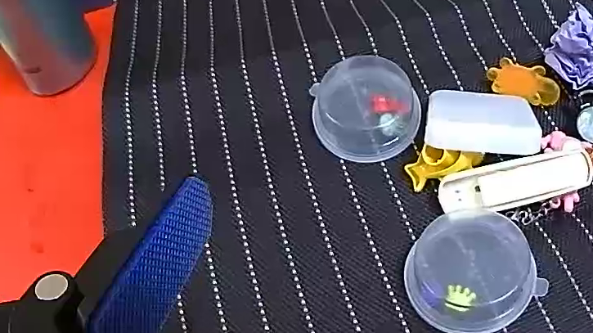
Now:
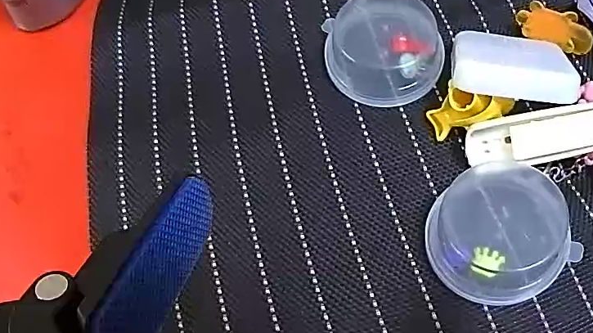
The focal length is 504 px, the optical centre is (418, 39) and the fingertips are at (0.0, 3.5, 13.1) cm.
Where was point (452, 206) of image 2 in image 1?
[427, 250]
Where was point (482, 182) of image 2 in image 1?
[454, 228]
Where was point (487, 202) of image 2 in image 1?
[460, 245]
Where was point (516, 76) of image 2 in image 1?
[483, 131]
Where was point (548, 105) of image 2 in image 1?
[513, 157]
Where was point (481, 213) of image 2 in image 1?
[454, 255]
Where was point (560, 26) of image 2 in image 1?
[528, 80]
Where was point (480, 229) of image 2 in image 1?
[453, 269]
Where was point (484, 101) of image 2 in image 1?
[454, 156]
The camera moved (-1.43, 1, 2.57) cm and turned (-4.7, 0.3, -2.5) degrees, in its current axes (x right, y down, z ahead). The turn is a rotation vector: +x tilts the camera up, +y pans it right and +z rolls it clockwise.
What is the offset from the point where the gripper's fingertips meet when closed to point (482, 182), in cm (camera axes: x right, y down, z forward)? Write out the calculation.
In image 1: (454, 228)
Lens distortion: small
Corrected for the turn = (454, 228) rotated by (4.7, -0.3, 2.5) degrees = (443, 183)
Shift in x = 443 - 482 = -39 px
Pixels from centre = 443 - 418 = 25 px
Depth = (focal length * move right - pixels from centre * move ahead) / shift = (504 * (-1.43) - 25 * 2.57) / (-39) = (-720.72 - 64.25) / (-39) = -784.97 / (-39) = 20.1 cm
Right of the camera ≈ 2.6 cm
Down from the camera ≈ 5.9 cm
From the fingertips = (right, down, depth) - fingertips = (2.6, 5.9, 20.1) - (0.0, 3.5, 13.1) = (2.6, 2.4, 7.0) cm
Is that point where the fingertips would close? no
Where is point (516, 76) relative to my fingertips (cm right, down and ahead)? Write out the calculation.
In image 1: (483, 131)
Lens distortion: small
Corrected for the turn = (483, 131) rotated by (4.7, -0.3, 2.5) degrees = (476, 91)
Shift in x = 476 - 516 = -40 px
Pixels from centre = 476 - 418 = 58 px
Depth = (focal length * move right - pixels from centre * move ahead) / shift = (504 * (-1.43) - 58 * 2.57) / (-40) = (-720.72 - 149.06) / (-40) = -869.78 / (-40) = 21.7 cm
Right of the camera = (x - centre x) * depth / focal length = (516 - 418) * 21.7 / 504 = 4.2 cm
Down from the camera = (y - centre y) * depth / focal length = (76 - 39) * 21.7 / 504 = 1.6 cm
From the fingertips = (right, down, depth) - fingertips = (4.2, 1.6, 21.7) - (0.0, 3.5, 13.1) = (4.2, -1.9, 8.6) cm
Is that point where the fingertips would close? no
